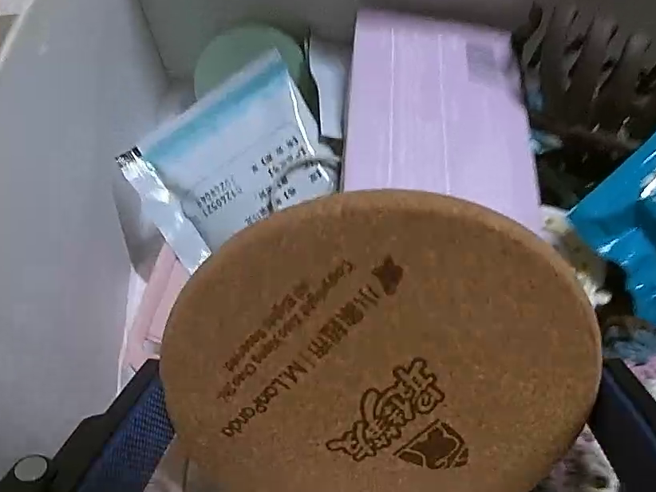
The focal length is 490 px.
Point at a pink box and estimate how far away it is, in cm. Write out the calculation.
Position in the image: (434, 90)
Endpoints: (348, 104), (529, 132)
Span in the image = √((529 - 348)² + (132 - 104)²) = 183 px
Actual span ≈ 6.4 cm
Distance = focal length × actual span / span in the image = 490 × 6.4 / 183 = 17.1 cm
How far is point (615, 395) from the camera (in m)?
0.090
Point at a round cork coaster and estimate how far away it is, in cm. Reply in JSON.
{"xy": [394, 349], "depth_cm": 8.8}
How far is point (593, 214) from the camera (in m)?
0.140
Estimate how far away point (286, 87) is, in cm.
16.0
